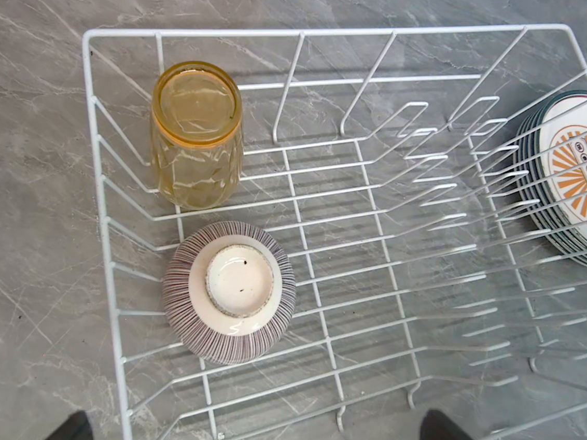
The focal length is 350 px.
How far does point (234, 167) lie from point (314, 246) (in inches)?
4.85

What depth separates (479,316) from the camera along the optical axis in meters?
0.39

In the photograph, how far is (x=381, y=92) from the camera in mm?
443

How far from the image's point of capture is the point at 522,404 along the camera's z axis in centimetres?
38.0

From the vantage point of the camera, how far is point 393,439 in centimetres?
32.9

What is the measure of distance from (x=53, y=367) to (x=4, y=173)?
167 millimetres

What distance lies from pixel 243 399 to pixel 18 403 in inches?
7.01

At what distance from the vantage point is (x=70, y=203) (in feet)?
0.98

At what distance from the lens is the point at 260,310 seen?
0.801 ft

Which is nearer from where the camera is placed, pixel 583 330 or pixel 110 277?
pixel 110 277

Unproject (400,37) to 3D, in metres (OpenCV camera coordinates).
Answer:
(0.134, -0.220, 0.479)

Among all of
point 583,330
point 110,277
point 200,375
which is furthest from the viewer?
point 583,330

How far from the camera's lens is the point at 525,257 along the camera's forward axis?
43.5 centimetres

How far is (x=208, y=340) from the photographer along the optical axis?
0.25 m

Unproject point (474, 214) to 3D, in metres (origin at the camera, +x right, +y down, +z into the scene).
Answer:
(0.207, -0.005, 0.431)

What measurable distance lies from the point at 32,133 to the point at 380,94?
0.38m

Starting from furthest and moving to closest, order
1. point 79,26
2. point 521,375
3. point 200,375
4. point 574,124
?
point 574,124
point 521,375
point 79,26
point 200,375

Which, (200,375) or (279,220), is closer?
(200,375)

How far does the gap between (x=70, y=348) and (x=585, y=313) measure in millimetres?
547

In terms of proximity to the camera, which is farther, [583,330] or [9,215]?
[583,330]

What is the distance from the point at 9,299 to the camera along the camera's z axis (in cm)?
26.4

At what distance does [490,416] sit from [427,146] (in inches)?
10.95

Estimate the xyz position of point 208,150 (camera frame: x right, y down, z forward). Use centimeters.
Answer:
(-5.9, -4.4, 23.5)
